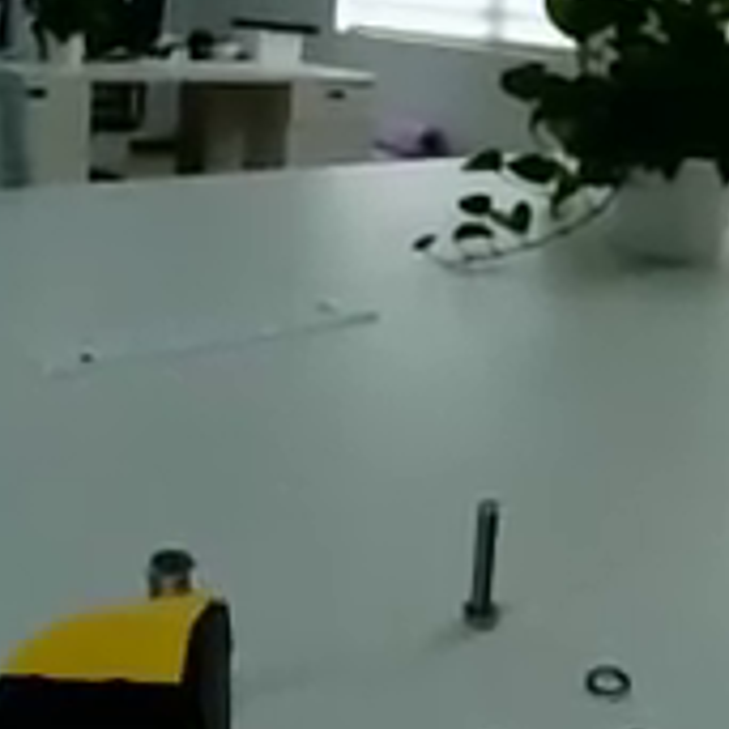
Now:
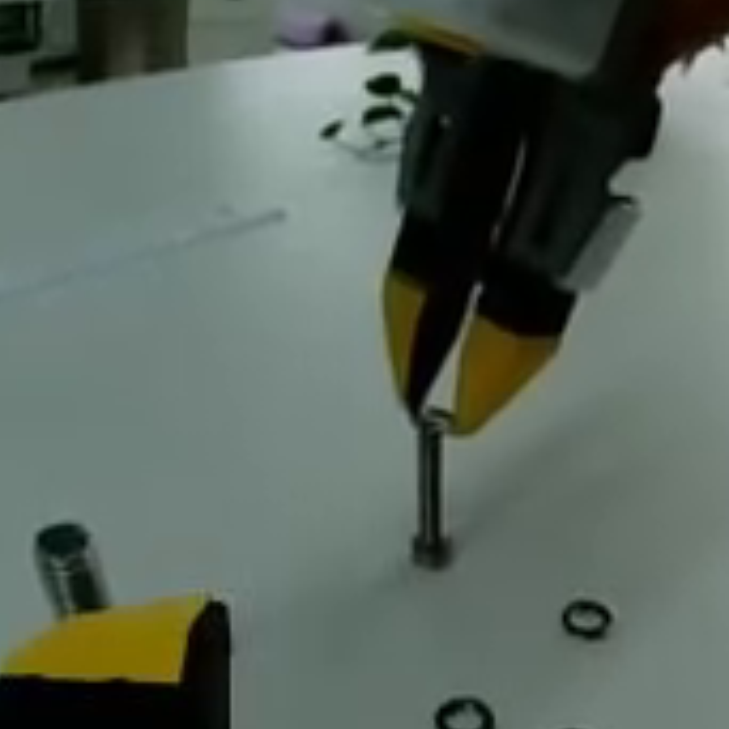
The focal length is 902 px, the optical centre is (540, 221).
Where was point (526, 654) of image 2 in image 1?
[552, 705]
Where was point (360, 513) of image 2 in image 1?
[419, 581]
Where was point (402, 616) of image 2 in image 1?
[448, 668]
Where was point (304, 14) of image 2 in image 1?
[403, 122]
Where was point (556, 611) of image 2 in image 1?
[582, 673]
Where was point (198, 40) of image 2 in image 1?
[298, 138]
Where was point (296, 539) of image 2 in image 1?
[364, 594]
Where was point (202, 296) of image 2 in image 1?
[295, 382]
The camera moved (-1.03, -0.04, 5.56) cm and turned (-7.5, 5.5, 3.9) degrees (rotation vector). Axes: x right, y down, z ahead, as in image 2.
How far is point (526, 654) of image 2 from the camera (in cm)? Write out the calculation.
Same point in image 1: (552, 705)
Lens distortion: too large to triangulate
Depth by eye ≈ 28.1 cm
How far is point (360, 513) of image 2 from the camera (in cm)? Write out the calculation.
Same point in image 1: (419, 581)
Lens distortion: too large to triangulate
Depth by eye ≈ 34.6 cm
